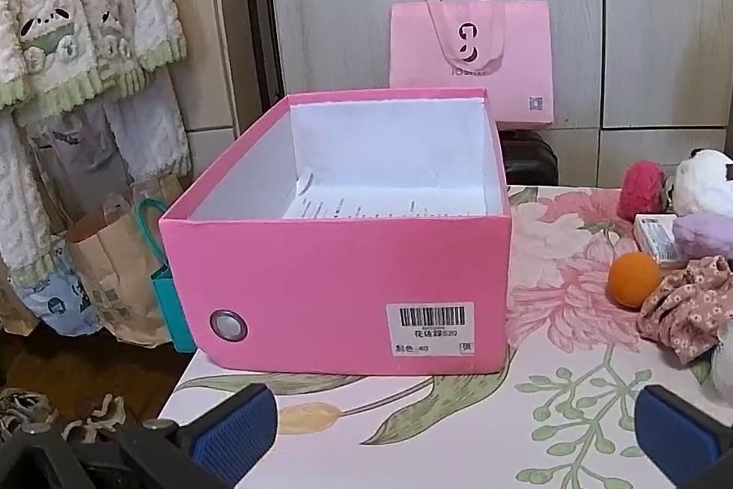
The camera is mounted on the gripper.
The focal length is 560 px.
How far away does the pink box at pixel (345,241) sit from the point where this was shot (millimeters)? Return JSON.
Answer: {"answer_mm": 293}
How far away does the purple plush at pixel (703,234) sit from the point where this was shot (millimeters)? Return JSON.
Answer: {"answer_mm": 378}
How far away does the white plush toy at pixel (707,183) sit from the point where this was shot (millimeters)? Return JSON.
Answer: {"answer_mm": 450}
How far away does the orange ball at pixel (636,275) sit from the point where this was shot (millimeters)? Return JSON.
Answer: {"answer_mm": 384}
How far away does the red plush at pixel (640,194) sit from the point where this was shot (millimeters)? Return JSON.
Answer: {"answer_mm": 495}
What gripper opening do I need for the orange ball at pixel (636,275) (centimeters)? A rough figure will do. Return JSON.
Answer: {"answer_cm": 4}
